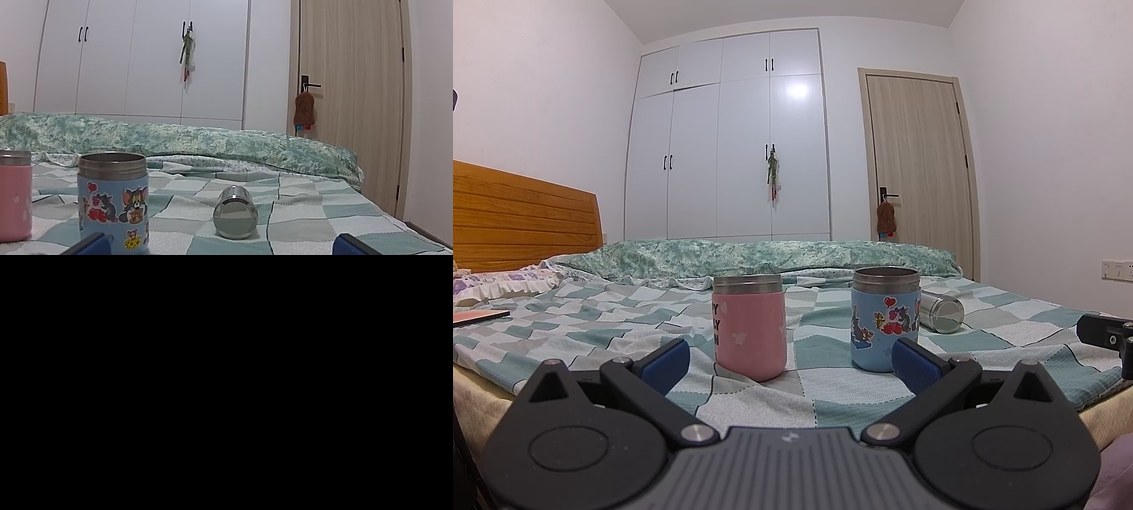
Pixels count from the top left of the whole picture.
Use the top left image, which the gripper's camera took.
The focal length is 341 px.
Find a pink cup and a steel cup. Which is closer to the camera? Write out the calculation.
Pink cup: pixel (3, 196), depth ≈ 34.8 cm
Steel cup: pixel (235, 211), depth ≈ 47.2 cm
Comparison: 34.8 < 47.2
Closer: pink cup
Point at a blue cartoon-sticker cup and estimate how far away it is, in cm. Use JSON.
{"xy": [112, 207], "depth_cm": 34.0}
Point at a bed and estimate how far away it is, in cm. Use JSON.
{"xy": [313, 239], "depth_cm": 44.7}
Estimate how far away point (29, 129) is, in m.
1.33
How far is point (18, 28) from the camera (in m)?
2.23
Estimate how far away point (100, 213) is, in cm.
33.8
